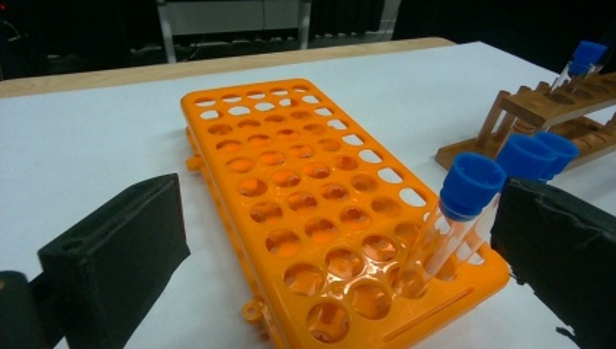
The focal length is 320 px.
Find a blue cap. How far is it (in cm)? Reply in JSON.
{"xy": [475, 178], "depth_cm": 10.1}
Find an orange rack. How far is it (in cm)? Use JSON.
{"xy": [324, 204], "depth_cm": 18.6}
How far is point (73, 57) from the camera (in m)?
1.606
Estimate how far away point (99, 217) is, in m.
0.065
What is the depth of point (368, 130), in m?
0.346
